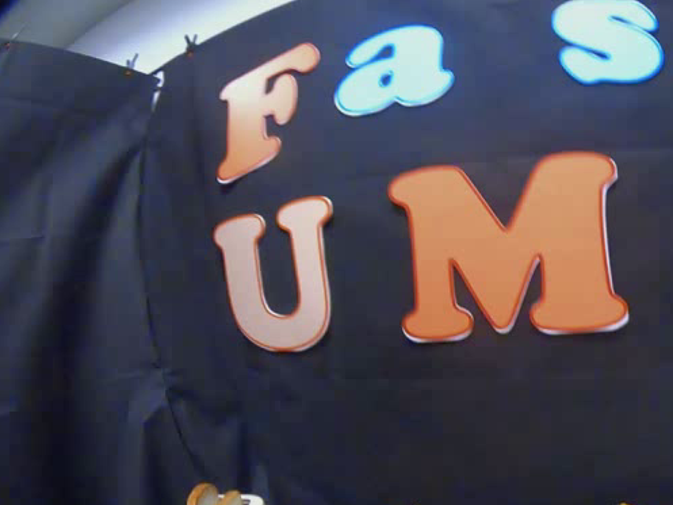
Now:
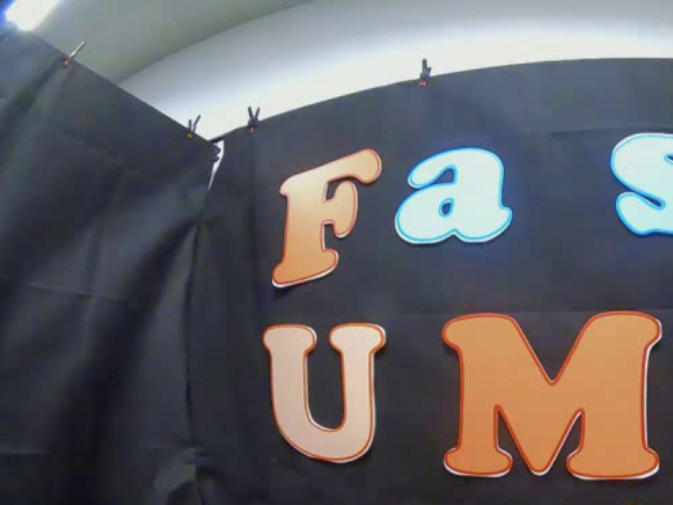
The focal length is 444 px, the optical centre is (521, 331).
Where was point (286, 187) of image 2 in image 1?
[226, 92]
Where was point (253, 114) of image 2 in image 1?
[191, 40]
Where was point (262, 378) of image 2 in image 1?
[217, 278]
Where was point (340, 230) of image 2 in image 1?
[281, 118]
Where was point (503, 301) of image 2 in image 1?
[448, 154]
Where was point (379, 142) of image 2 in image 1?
[316, 37]
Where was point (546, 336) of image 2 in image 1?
[496, 184]
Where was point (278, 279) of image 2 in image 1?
[223, 175]
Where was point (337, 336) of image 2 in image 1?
[285, 215]
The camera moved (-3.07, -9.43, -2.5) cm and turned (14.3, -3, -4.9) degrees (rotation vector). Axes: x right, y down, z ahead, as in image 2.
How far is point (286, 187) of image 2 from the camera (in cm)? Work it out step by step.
Same point in image 1: (226, 92)
Lens distortion: too large to triangulate
Depth ≈ 91.1 cm
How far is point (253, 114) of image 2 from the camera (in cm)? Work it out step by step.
Same point in image 1: (191, 40)
Lens distortion: too large to triangulate
Depth ≈ 100.3 cm
